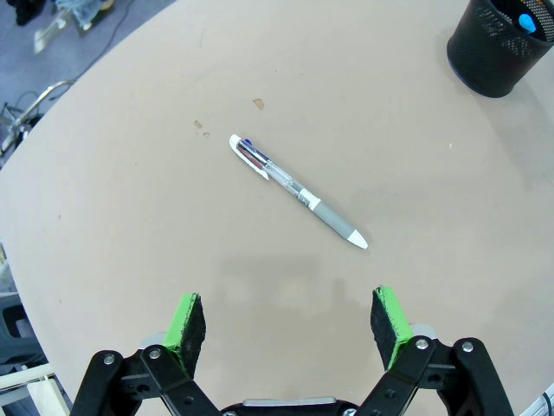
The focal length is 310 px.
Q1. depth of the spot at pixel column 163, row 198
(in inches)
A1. 10.5

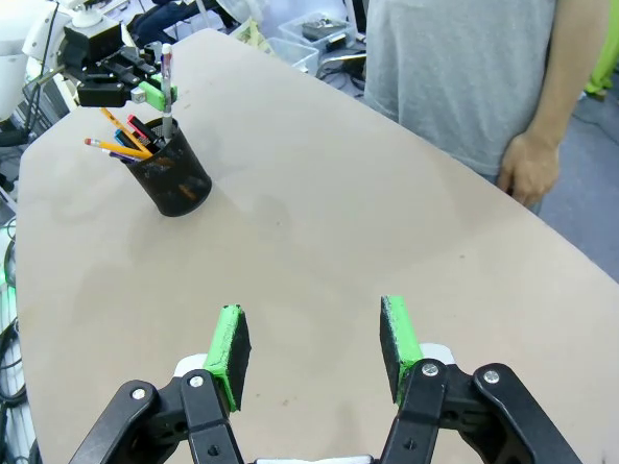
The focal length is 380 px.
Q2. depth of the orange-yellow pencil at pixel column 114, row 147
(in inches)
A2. 14.9

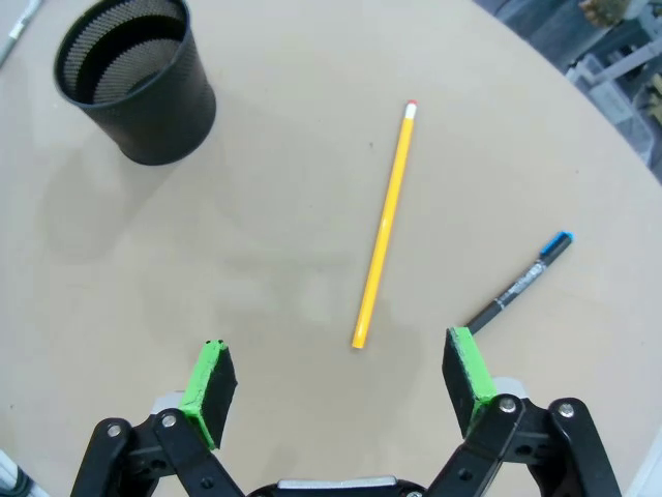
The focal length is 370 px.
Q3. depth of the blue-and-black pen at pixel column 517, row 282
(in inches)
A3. 10.3

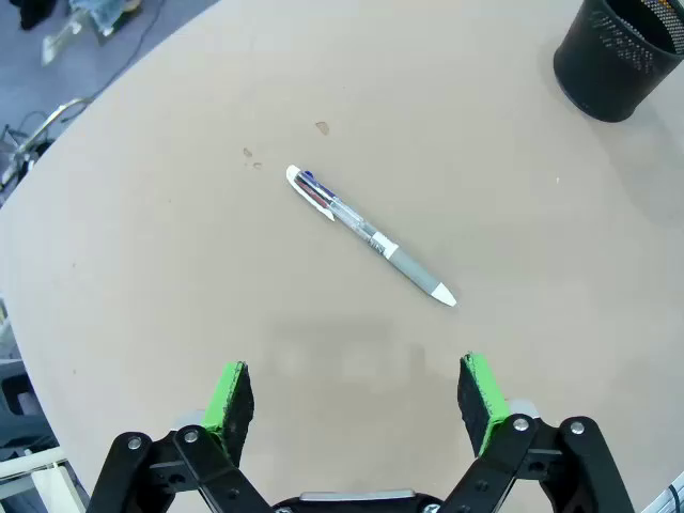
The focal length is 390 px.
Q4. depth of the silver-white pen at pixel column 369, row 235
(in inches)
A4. 9.6

